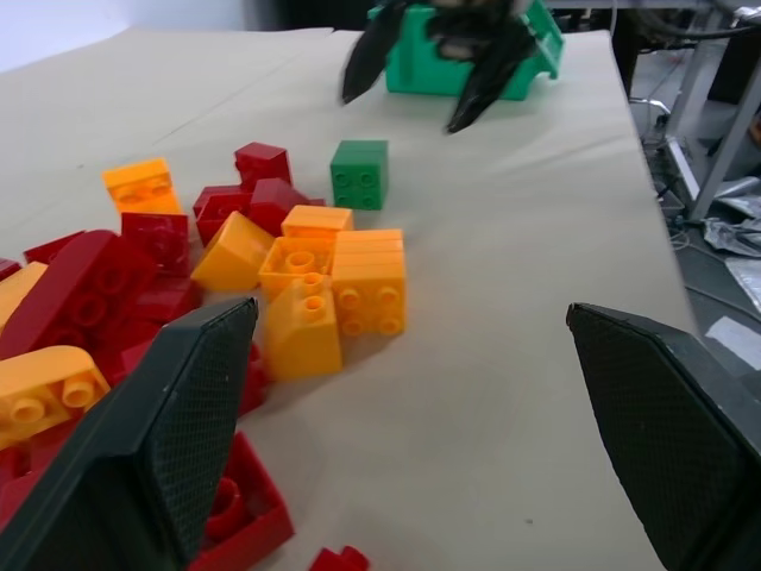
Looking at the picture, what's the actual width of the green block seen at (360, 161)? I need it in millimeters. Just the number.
33

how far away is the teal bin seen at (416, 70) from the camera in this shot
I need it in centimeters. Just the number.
43.4

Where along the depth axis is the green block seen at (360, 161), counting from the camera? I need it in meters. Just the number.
0.274

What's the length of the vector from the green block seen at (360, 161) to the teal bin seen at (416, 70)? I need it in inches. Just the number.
8.2

